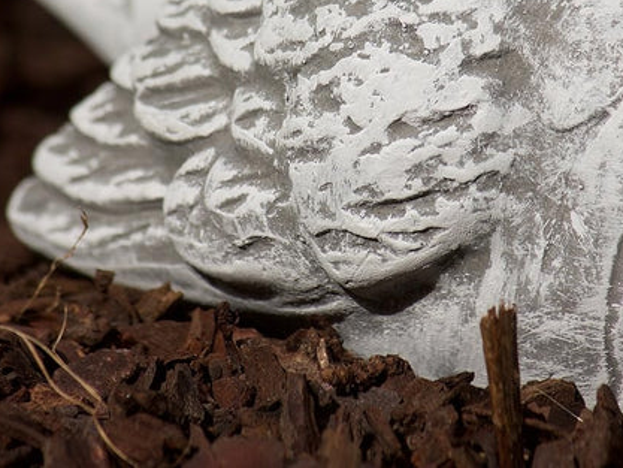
camera to the thin brown stick at column 59, row 262 distance pls
=> 402 mm.
